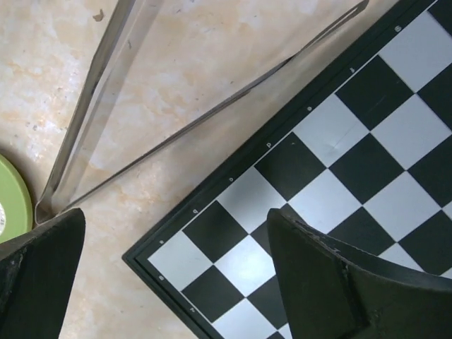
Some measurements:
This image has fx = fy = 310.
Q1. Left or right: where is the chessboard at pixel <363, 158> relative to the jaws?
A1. right

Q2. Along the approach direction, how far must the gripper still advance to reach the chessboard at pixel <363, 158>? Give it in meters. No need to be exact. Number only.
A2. 0.06

